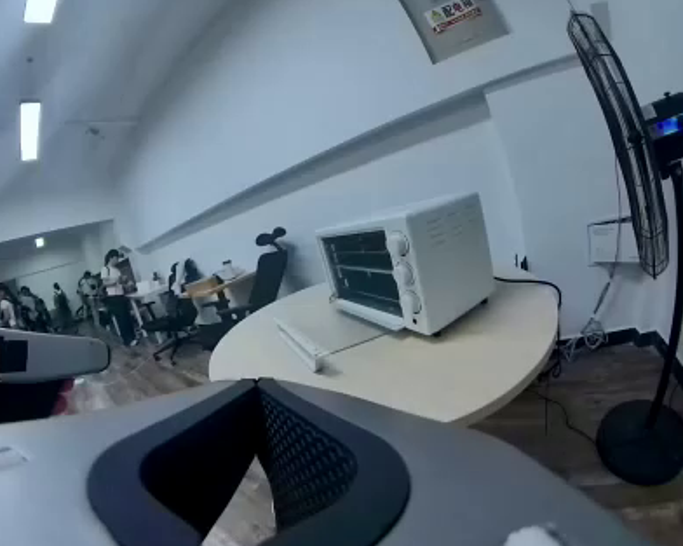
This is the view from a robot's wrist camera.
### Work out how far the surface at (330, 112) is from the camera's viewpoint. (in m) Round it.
That's 1.51 m.

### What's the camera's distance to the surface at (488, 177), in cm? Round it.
139 cm or so.

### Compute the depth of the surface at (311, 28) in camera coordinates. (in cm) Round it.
Roughly 134 cm from the viewpoint.

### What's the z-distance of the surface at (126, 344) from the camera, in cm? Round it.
The depth is 306 cm.

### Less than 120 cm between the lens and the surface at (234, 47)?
no

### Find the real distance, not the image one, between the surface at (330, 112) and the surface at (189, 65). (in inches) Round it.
Around 69 in, point to point.

